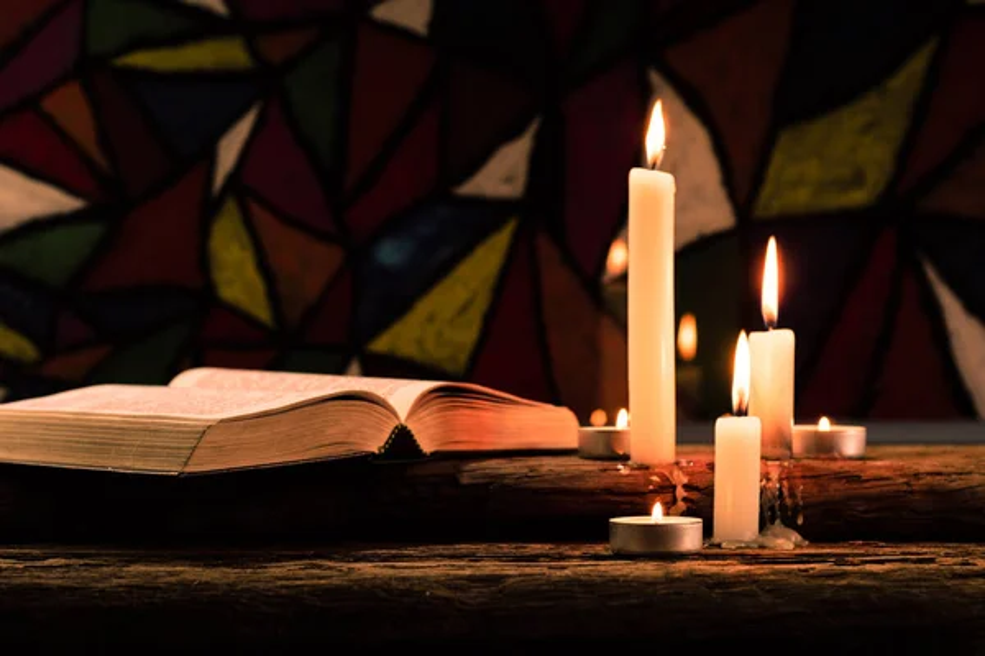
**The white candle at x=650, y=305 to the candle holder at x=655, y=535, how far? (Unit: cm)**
Roughly 11.3cm.

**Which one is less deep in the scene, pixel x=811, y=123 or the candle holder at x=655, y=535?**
The candle holder at x=655, y=535.

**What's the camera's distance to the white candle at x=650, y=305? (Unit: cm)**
Roughly 76.2cm.

